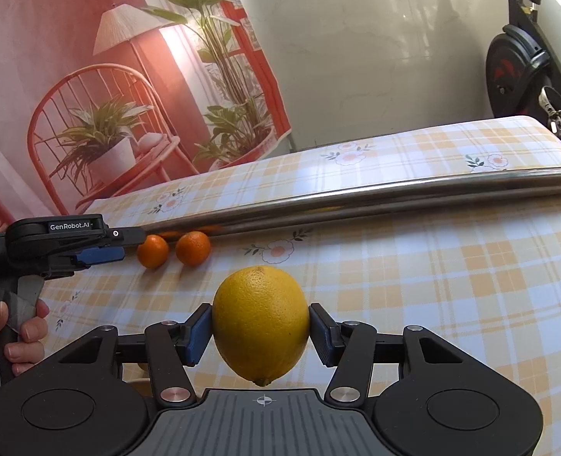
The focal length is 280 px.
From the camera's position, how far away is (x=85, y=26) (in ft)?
1.62

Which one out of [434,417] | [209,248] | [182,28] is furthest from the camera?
[182,28]

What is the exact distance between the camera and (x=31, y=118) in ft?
1.55

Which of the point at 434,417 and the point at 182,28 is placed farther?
the point at 182,28

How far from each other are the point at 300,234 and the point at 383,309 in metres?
0.11

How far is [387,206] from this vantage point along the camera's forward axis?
24.5cm

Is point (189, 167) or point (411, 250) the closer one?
point (411, 250)

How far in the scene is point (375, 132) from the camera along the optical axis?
50.41 inches

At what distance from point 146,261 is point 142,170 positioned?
1.819 feet

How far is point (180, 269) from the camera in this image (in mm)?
294

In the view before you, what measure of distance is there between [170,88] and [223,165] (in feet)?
1.10

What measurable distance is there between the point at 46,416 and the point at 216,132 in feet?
3.22

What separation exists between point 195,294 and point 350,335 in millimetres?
204

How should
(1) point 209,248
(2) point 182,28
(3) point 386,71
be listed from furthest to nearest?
(3) point 386,71
(2) point 182,28
(1) point 209,248

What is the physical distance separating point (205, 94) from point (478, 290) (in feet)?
3.03

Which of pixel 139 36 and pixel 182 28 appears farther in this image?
pixel 182 28

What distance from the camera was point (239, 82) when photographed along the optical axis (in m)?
0.94

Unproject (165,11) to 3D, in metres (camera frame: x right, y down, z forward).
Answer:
(-0.337, -0.676, 0.651)

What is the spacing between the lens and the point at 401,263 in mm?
213

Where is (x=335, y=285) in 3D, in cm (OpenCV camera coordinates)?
(4.3, 4.4, 22.0)

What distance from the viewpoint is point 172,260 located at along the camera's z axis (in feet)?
1.02

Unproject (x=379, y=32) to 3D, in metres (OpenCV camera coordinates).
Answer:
(0.433, -0.830, 0.965)

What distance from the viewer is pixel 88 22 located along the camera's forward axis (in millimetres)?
495
